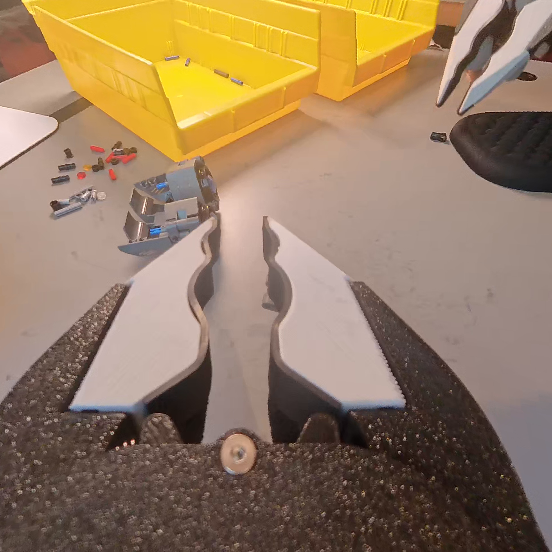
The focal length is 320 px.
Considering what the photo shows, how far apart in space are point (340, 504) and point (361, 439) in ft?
0.052

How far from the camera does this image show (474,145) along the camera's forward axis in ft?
1.103

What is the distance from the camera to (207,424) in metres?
0.178

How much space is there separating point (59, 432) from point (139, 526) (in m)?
0.025

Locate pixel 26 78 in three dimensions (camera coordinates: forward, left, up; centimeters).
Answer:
(42.6, 38.2, 30.3)

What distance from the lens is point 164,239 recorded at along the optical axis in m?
0.215

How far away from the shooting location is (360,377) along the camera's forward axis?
2.86 inches

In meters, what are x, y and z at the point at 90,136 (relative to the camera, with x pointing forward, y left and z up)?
(0.341, 0.220, 0.166)

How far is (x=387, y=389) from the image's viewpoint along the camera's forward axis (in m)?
0.071

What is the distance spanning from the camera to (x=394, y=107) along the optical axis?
41.3cm

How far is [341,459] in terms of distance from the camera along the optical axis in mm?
55

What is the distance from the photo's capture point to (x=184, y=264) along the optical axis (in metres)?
0.101

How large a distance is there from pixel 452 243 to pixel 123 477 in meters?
0.285

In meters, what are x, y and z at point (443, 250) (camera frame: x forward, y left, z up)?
(0.267, -0.132, 0.022)

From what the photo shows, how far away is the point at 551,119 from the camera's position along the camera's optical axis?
366mm

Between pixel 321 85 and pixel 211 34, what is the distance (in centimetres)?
17.6
